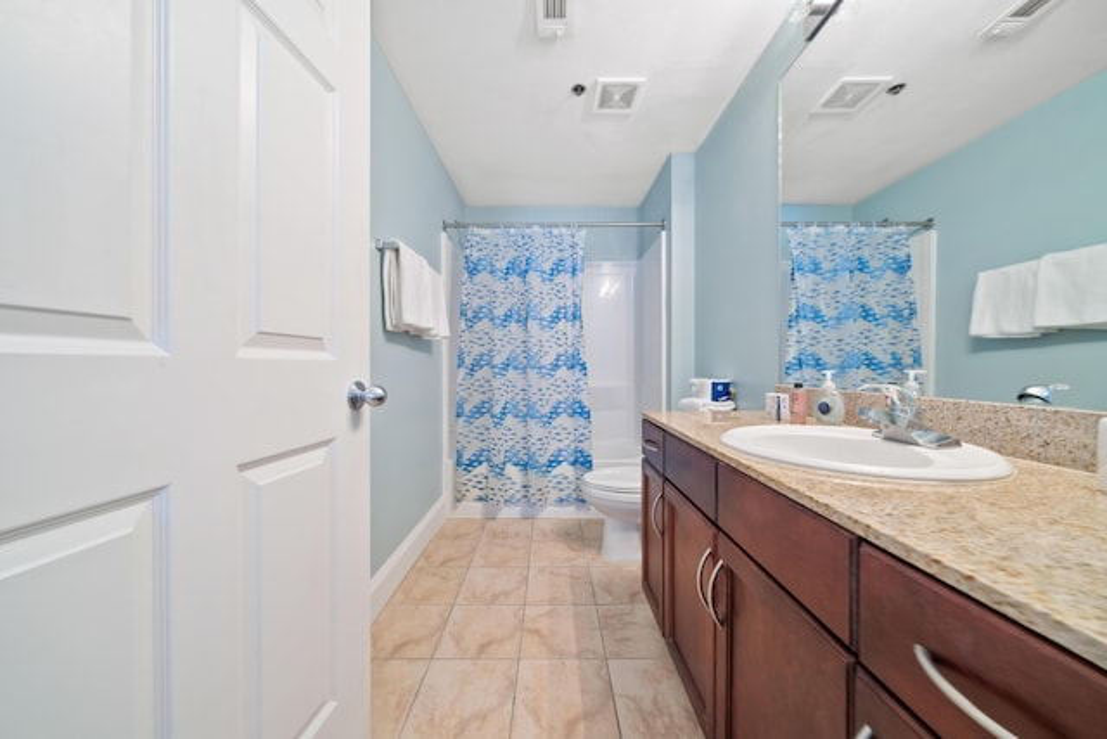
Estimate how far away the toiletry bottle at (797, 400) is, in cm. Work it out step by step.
Edges: (798, 382), (798, 424)
Real size ~ 13.6 cm
Size in the image = 424 - 382 = 42 px
Focal length ~ 380 px
Depth = focal length * real size / size in the image = 380 * 13.6 / 42 = 123.0 cm
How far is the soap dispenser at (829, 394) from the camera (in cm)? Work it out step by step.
Edges: (832, 370), (826, 424)
Real size ~ 16.3 cm
Size in the image = sqrt((832 - 826)**2 + (424 - 370)**2) = 54 px
Depth = focal length * real size / size in the image = 380 * 16.3 / 54 = 114.7 cm
